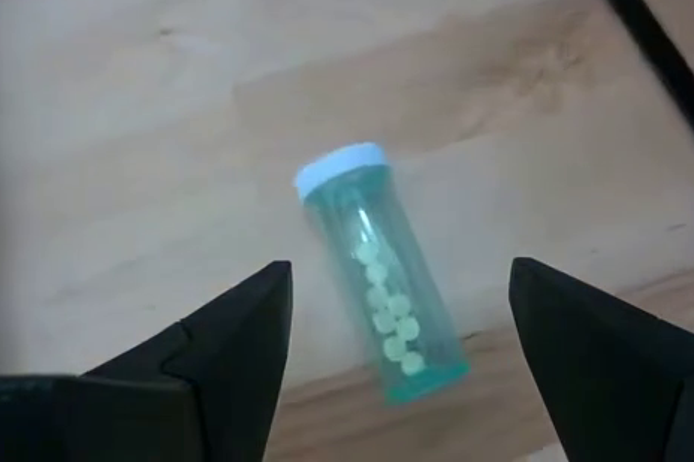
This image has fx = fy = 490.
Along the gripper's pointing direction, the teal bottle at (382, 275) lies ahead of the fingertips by 2.2 cm.
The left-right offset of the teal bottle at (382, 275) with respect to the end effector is 0.3 cm left.
